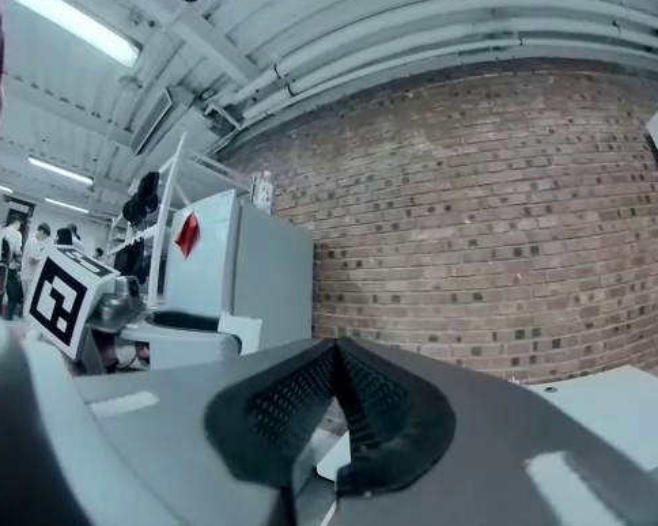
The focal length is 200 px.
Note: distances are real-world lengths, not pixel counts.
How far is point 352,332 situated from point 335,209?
0.661 m

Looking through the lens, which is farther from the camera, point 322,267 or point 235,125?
point 235,125

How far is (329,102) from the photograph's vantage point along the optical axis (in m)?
1.244

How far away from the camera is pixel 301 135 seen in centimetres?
133.4

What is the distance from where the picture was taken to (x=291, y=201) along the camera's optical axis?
4.246 ft

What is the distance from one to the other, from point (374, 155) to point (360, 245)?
518mm

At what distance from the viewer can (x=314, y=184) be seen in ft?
3.991

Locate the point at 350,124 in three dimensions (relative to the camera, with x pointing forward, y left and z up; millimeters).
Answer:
(1133, -132, 887)

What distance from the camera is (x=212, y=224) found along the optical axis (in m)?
0.647

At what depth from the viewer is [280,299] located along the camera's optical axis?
837 mm

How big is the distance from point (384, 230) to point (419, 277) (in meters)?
0.285

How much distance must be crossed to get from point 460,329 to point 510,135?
37.90 inches

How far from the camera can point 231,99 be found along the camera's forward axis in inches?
46.26

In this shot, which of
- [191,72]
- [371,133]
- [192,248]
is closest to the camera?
[192,248]

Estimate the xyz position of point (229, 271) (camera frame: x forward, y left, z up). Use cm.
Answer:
(61.5, 31.4, -3.0)

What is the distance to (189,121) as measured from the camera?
1404mm

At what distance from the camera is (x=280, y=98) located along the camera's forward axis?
115.1 cm

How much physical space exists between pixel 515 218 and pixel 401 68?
116.2cm

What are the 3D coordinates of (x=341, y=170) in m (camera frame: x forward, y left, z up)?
(1.130, -0.075, 0.545)

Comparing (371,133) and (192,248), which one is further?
(371,133)

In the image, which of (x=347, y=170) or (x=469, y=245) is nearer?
(x=469, y=245)

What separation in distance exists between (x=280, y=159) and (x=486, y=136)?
4.390ft

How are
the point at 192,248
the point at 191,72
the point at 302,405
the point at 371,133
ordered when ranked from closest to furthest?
the point at 302,405 → the point at 192,248 → the point at 371,133 → the point at 191,72
